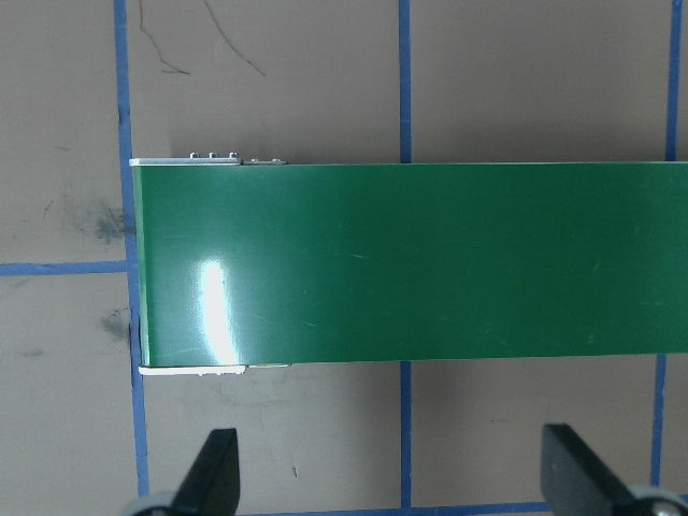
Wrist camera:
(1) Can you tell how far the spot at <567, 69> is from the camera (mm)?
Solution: It's 440 millimeters away.
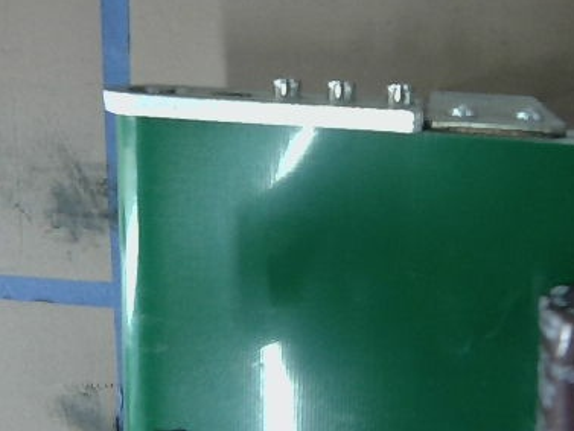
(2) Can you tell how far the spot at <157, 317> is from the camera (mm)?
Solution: It's 195 millimeters away.
